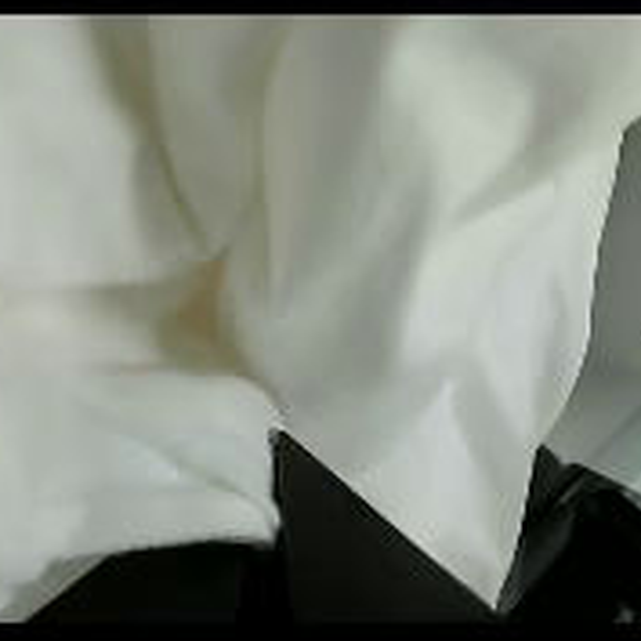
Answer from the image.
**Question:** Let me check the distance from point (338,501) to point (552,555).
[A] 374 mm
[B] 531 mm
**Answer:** [B] 531 mm

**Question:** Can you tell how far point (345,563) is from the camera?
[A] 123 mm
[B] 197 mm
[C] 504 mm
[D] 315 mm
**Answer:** [A] 123 mm

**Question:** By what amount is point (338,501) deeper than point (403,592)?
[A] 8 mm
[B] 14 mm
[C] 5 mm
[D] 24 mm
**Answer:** [D] 24 mm

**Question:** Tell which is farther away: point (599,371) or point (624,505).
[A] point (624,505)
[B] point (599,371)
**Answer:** [A] point (624,505)

